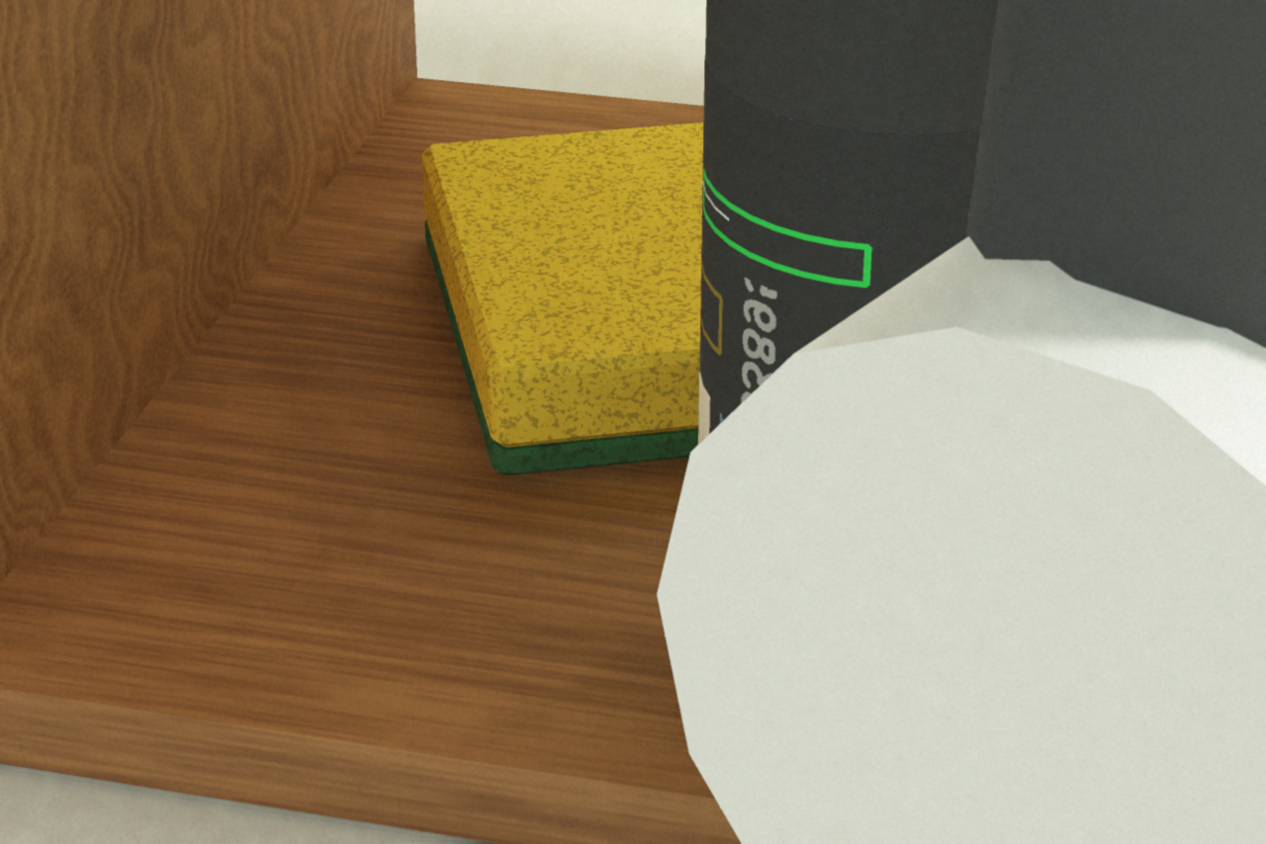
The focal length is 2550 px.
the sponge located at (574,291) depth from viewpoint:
530 mm.
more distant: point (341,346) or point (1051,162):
Point (341,346).
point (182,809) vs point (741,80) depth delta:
64 mm.
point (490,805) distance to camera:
438 mm.
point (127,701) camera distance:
448 mm.
